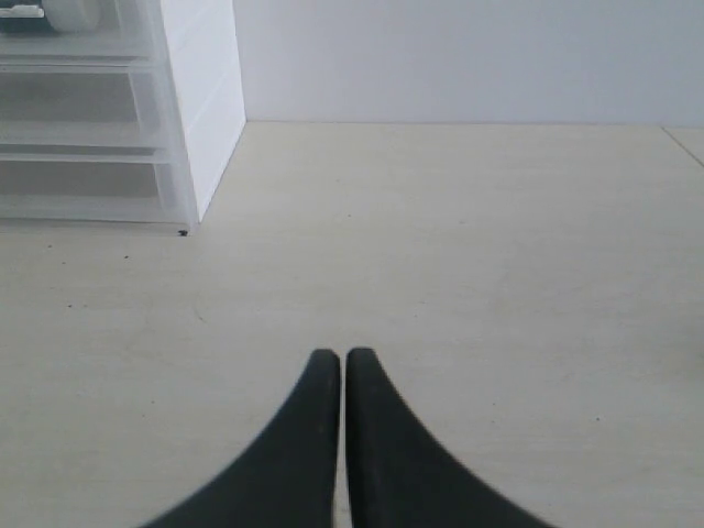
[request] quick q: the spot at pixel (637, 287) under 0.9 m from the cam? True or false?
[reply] true
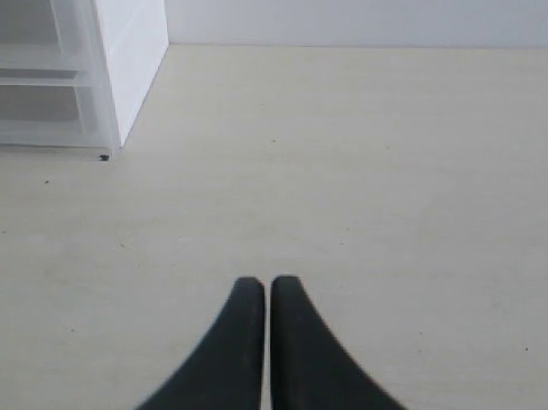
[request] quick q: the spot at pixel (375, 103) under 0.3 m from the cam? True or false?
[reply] false
